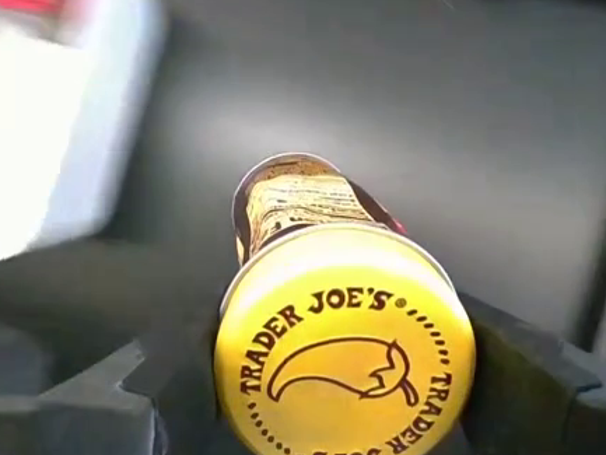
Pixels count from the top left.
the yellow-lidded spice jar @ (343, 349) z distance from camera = 7.7 cm
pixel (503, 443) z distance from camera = 7.7 cm
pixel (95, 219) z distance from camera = 29.5 cm
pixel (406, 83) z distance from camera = 27.3 cm
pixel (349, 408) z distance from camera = 8.0 cm
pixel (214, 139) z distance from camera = 28.9 cm
